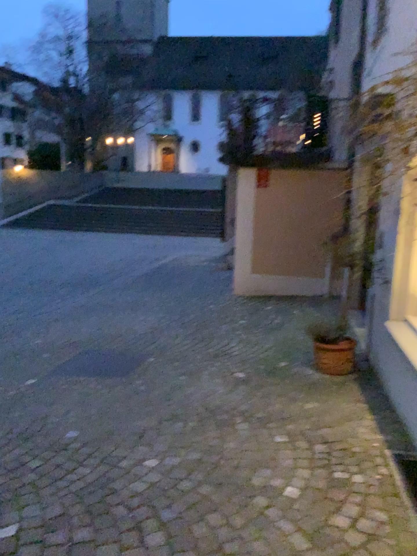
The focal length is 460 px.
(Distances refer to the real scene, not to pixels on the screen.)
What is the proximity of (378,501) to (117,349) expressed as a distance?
10.6 feet

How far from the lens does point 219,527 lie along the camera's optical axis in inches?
81.5

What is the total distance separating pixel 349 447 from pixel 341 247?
1815mm

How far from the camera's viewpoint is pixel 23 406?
11.8ft

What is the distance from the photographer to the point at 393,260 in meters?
3.45

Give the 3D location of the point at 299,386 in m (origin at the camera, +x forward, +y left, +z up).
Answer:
(3.82, -0.76, -0.95)

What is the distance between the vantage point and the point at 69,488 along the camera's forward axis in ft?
7.93

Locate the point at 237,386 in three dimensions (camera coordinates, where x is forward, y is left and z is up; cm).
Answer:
(384, -24, -96)

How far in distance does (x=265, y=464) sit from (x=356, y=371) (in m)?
1.85

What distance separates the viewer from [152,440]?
294 cm

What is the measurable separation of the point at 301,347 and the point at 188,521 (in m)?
2.90

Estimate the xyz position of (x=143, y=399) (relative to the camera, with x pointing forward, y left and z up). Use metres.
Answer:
(3.65, 0.51, -1.01)

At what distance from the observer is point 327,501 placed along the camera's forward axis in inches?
87.7

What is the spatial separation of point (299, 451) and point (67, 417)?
169cm

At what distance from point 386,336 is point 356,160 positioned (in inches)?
51.1

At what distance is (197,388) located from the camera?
383 cm

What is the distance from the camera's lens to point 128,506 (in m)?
2.26

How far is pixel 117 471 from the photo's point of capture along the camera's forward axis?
102 inches
